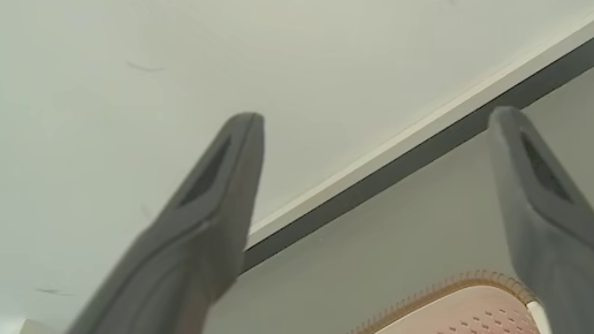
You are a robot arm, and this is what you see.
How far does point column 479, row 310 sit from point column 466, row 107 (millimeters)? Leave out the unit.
292
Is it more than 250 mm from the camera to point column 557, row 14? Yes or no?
yes
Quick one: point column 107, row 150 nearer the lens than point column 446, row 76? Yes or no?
no
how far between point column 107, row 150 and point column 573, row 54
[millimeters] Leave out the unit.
602
